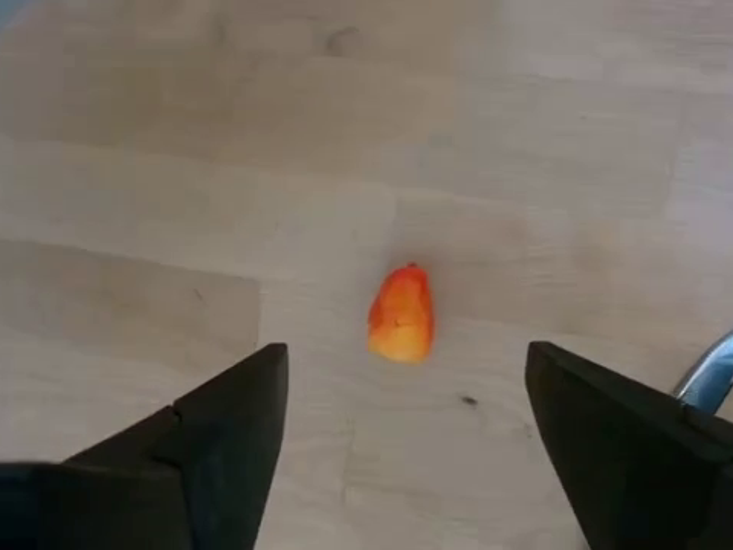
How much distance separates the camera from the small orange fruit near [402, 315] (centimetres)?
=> 17.7 cm
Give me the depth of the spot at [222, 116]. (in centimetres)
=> 20.8 cm
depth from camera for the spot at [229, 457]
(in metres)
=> 0.071 m
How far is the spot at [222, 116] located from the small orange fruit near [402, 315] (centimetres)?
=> 11.5 cm
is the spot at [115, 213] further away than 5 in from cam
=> yes
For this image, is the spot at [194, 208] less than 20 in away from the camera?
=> yes
